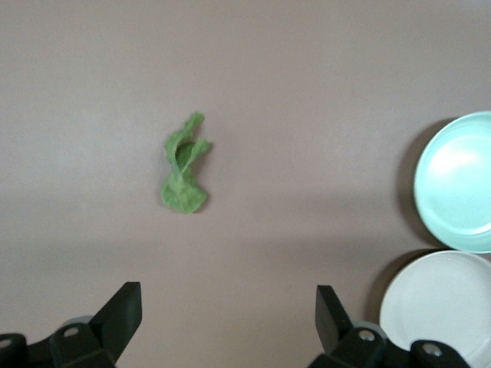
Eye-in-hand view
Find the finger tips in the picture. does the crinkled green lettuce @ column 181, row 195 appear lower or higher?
The crinkled green lettuce @ column 181, row 195 is higher in the picture.
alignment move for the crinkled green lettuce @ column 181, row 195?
Move the gripper 0.075 meters left and 0.033 meters up.
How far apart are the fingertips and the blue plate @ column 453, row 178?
0.412 meters away.
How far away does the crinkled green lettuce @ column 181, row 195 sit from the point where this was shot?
Depth: 0.381 meters.
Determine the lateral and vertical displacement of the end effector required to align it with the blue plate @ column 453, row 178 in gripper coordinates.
To line the gripper up with the blue plate @ column 453, row 178 in its own frame, it should move 0.307 meters right and 0.052 meters up.
